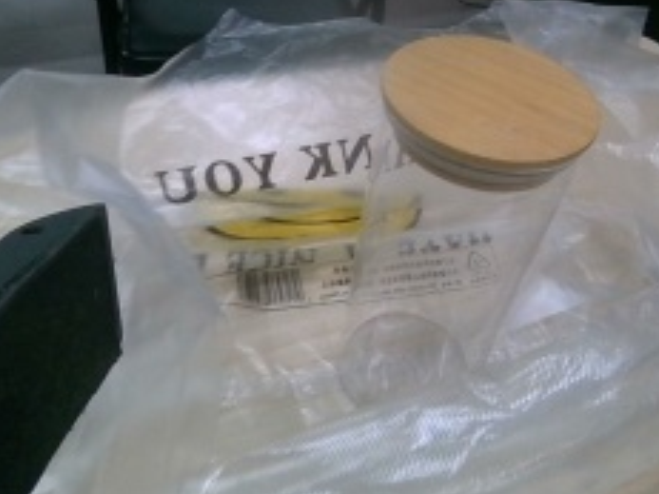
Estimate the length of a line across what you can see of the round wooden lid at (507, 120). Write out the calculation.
True size ≈ 6.3 cm
Edge pixels: (383, 79), (589, 148)
Size in pixels = sqrt((589 - 383)^2 + (148 - 79)^2) = 217 px
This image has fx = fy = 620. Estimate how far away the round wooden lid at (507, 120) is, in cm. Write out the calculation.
Distance = focal length * true size / size in pixels = 620 * 6.3 / 217 = 18.0 cm
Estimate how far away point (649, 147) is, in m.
0.234
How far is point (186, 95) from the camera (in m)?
0.292
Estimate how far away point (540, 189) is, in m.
0.182
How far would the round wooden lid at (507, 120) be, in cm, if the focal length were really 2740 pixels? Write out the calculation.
Distance = focal length * true size / size in pixels = 2740 * 6.3 / 217 = 79.5 cm
